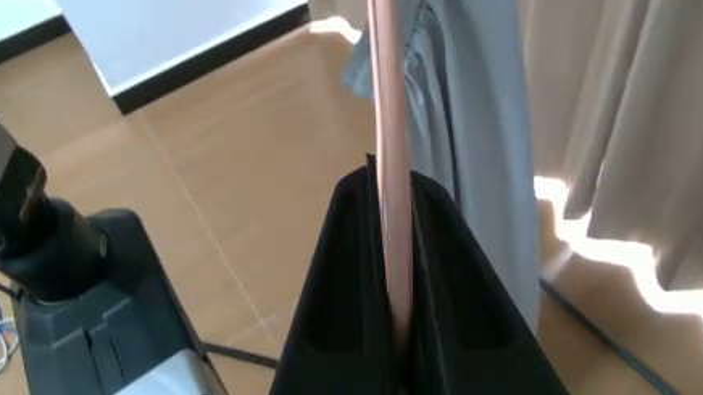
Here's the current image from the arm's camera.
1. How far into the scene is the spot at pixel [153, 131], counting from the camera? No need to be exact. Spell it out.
Two hundred one centimetres
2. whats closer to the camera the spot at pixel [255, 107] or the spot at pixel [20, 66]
The spot at pixel [255, 107]
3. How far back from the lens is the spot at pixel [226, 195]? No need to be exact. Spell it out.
One hundred seventy-three centimetres
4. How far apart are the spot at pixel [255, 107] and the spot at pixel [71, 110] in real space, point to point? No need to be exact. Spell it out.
Eighty-four centimetres
